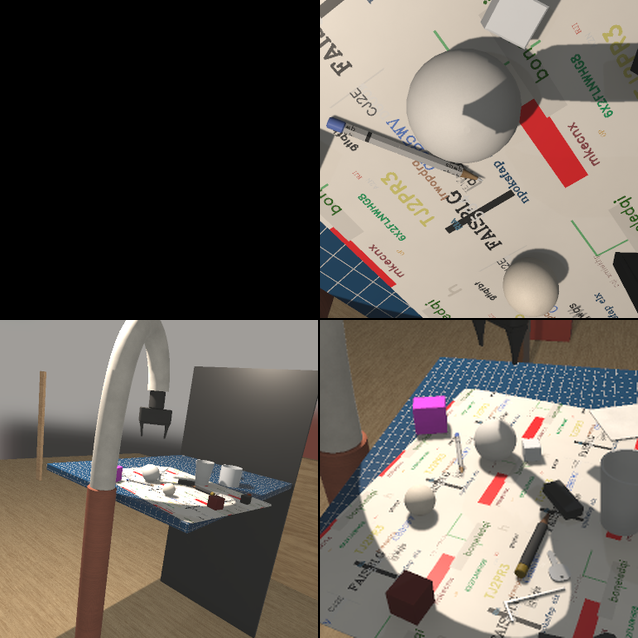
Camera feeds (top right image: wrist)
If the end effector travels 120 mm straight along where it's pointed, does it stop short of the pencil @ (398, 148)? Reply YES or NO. YES
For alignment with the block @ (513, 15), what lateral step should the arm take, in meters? Right by 0.033 m
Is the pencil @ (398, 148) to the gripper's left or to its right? Left
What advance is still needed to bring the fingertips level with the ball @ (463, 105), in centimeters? Approx. 10.4 cm
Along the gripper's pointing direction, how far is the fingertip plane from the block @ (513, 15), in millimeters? Approx. 143 mm
